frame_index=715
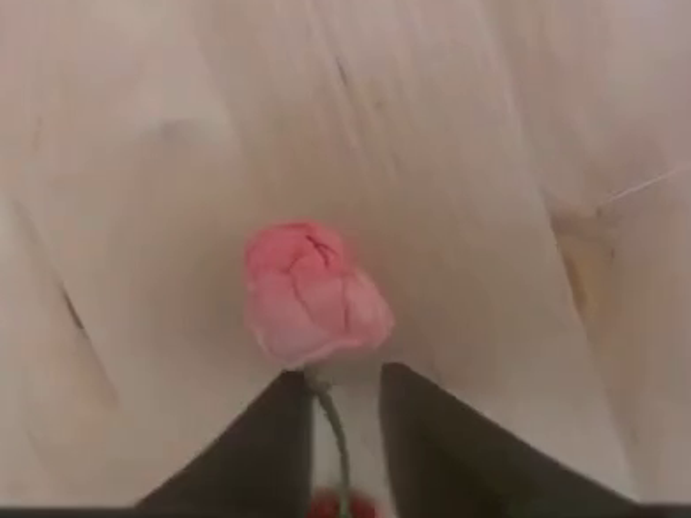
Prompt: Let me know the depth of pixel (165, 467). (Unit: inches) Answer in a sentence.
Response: From the viewpoint of this photo, pixel (165, 467) is 4.7 in away.

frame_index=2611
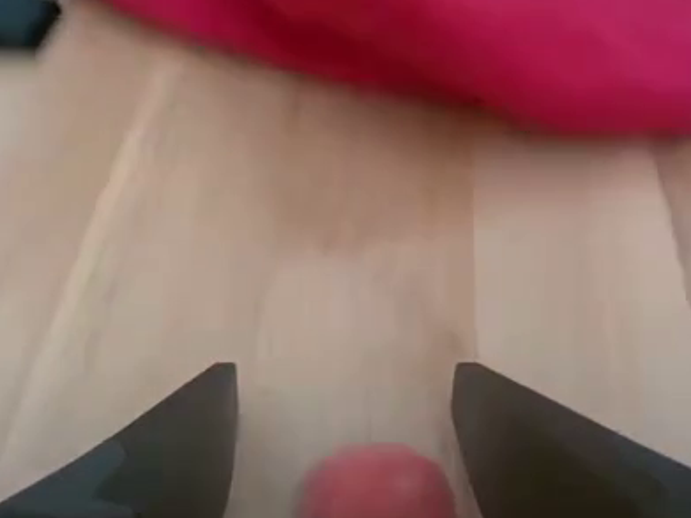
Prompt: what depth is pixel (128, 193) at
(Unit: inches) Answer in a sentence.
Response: From the lens, pixel (128, 193) is about 5.7 in away.

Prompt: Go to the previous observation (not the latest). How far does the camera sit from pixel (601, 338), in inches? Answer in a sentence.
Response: Pixel (601, 338) has a depth from the camera of 4.3 in.

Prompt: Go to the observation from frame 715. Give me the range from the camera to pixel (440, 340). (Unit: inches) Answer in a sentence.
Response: In camera coordinates, pixel (440, 340) has a depth of 4.4 in.

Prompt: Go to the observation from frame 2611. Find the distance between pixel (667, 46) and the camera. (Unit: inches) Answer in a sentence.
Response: The camera's distance to pixel (667, 46) comes out to 5.8 in.

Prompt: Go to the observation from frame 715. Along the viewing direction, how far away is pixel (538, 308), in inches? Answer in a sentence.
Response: Looking through the camera, pixel (538, 308) is about 4.3 in away.

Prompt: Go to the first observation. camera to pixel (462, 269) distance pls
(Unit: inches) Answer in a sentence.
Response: The camera's distance to pixel (462, 269) comes out to 4.2 in.

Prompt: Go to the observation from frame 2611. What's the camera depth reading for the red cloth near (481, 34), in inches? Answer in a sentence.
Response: The estimated depth of the red cloth near (481, 34) from the camera is 5.3 in.

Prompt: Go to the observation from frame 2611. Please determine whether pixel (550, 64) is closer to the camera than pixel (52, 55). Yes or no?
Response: Yes

